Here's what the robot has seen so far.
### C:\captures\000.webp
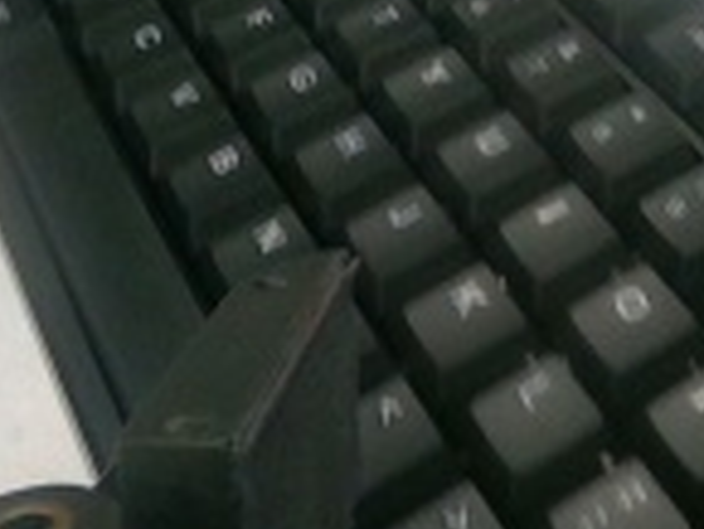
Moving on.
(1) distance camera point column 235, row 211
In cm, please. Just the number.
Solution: 17.4
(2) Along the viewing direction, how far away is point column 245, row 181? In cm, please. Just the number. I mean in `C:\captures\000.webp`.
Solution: 17.5
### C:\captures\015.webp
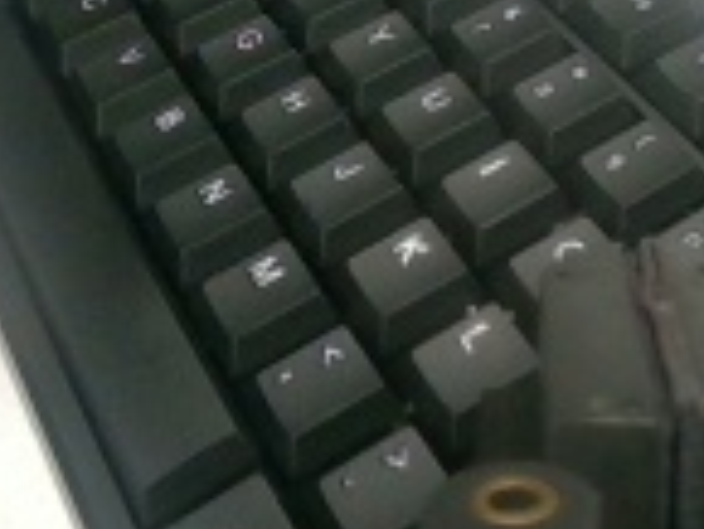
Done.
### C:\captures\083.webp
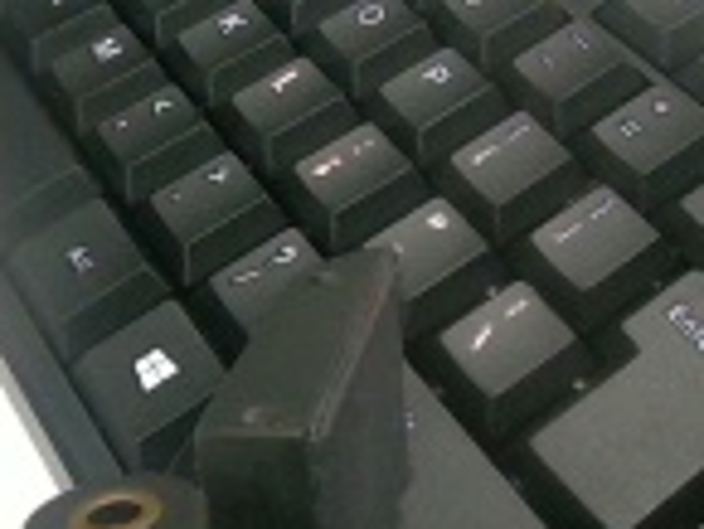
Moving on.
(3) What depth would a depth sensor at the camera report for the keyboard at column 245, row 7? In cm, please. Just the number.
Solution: 18.4
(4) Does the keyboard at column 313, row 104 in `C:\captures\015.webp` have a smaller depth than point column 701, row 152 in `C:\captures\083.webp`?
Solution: no
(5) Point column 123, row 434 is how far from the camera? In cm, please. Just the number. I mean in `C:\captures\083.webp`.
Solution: 14.2
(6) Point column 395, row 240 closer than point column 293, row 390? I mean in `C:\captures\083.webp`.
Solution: no
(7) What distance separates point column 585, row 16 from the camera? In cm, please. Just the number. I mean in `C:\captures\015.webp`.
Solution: 17.8
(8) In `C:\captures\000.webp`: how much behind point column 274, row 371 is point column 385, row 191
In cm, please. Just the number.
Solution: 9.0
